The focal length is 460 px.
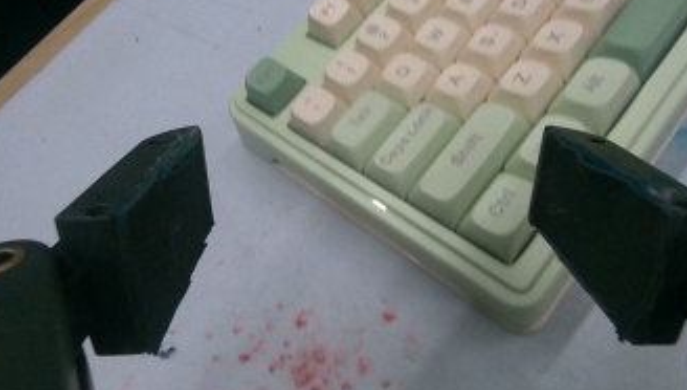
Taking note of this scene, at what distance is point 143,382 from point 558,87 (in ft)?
0.593

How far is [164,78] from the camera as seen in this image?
27.3 centimetres

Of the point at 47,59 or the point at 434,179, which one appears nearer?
the point at 434,179

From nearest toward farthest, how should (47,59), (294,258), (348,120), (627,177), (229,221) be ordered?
1. (627,177)
2. (348,120)
3. (294,258)
4. (229,221)
5. (47,59)

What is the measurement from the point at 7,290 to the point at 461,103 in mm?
126

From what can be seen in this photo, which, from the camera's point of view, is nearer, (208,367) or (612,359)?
(612,359)

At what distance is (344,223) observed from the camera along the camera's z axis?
0.577 ft

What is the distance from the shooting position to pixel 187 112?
0.248m

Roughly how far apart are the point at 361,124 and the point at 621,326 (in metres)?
0.098

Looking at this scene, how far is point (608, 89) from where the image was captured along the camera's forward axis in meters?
0.129

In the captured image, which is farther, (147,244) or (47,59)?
(47,59)

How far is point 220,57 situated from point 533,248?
207mm

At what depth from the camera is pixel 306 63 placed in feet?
0.605

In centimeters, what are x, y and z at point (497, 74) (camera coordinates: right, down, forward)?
(5.1, -4.0, 14.9)

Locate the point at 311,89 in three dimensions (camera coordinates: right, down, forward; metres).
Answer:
(-0.012, -0.039, 0.166)

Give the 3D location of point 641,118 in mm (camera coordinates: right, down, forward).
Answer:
(86, -22, 129)

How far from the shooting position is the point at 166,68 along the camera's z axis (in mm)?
278

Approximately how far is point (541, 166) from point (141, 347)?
8.5cm

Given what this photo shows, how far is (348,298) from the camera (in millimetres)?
160

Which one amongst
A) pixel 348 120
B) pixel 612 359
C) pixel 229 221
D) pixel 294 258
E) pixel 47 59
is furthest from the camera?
pixel 47 59

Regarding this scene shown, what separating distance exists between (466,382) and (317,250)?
7.0 centimetres

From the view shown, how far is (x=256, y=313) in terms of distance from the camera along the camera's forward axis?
0.560 feet

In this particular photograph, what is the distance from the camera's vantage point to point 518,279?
0.121 meters
